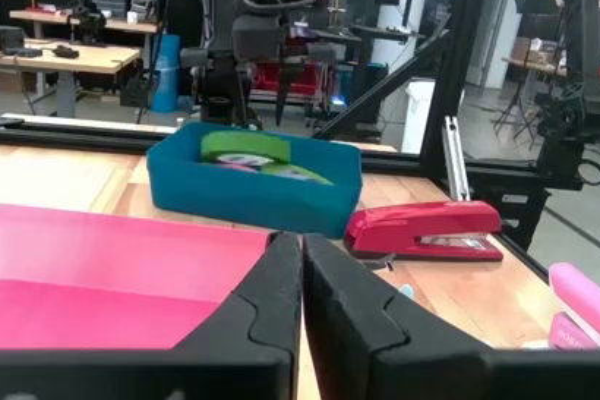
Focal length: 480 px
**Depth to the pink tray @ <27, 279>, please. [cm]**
40.3

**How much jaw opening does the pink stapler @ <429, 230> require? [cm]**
5.8

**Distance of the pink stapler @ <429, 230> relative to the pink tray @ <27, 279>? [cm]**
39.5

